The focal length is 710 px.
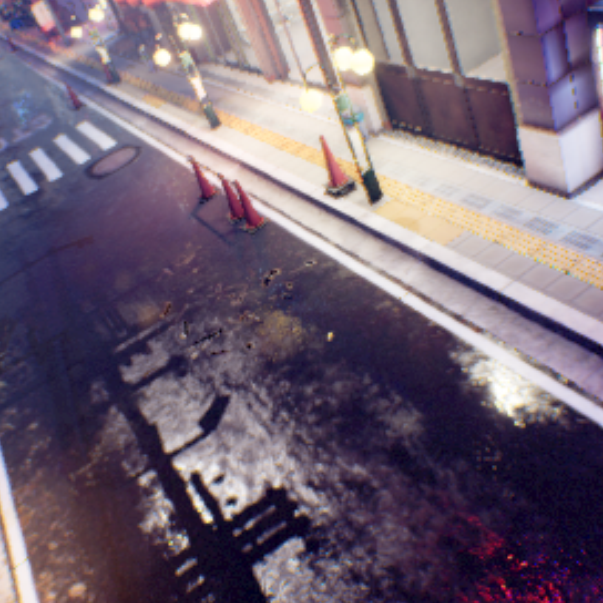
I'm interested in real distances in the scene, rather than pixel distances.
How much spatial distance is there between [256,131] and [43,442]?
7.53 meters

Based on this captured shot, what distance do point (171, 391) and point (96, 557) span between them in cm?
222

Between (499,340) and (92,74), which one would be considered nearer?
(499,340)

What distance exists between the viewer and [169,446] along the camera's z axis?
26.3 feet

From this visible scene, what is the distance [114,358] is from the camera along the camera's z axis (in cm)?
978

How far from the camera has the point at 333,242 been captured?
10.1 metres

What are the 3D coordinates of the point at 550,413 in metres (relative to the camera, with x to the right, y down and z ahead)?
(2.23, 0.99, 6.67)

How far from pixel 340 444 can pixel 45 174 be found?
1288 centimetres

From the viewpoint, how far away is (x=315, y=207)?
36.2 feet

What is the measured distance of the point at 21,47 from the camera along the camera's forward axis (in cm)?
3303

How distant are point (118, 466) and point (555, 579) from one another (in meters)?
4.70

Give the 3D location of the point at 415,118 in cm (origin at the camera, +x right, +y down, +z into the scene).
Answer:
(173, -285, 1091)

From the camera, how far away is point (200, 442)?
26.0 feet

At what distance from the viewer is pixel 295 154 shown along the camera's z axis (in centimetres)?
1235

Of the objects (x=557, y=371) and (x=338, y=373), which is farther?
(x=338, y=373)

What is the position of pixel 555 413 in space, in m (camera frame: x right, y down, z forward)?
(2.27, 0.99, 6.66)

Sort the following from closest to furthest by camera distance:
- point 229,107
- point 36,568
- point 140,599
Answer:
point 140,599 → point 36,568 → point 229,107

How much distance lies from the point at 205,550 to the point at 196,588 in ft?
1.21

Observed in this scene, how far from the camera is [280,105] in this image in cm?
1451

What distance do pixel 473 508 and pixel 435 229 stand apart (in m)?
3.98

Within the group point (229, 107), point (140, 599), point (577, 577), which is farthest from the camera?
point (229, 107)

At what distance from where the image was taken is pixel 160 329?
391 inches

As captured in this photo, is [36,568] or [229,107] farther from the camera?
[229,107]
